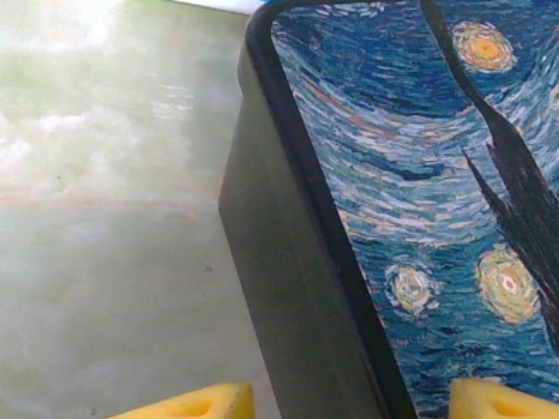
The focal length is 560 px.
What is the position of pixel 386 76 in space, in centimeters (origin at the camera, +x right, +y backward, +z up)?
(2.4, -12.5, 3.0)

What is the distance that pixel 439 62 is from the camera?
5.09 inches

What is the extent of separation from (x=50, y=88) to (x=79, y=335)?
89 mm

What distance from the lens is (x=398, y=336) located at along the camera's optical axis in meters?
0.096

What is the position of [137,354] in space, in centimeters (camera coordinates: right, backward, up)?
(-4.2, -17.0, -4.3)

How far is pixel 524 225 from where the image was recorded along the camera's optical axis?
11.3cm

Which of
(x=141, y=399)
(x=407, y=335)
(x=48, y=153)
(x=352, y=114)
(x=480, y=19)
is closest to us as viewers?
(x=407, y=335)

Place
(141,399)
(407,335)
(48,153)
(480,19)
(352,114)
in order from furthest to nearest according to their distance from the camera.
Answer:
1. (48,153)
2. (141,399)
3. (480,19)
4. (352,114)
5. (407,335)

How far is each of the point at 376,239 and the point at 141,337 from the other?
0.096 meters

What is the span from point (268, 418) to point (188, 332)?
36 mm

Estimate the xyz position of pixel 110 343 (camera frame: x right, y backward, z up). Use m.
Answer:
(-0.049, -0.170, -0.040)

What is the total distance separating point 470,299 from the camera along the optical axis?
4.04 inches

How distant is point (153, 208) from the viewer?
191mm

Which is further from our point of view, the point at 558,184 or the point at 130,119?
the point at 130,119

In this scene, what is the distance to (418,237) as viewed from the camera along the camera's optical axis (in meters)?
0.107

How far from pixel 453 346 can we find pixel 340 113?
0.172 feet

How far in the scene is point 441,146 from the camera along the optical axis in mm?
118

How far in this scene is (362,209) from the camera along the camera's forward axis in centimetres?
10.7

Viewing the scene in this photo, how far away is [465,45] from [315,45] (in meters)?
0.039

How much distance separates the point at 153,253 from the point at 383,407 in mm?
112

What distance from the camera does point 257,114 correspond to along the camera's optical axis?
0.400 feet

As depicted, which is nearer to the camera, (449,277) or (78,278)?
(449,277)
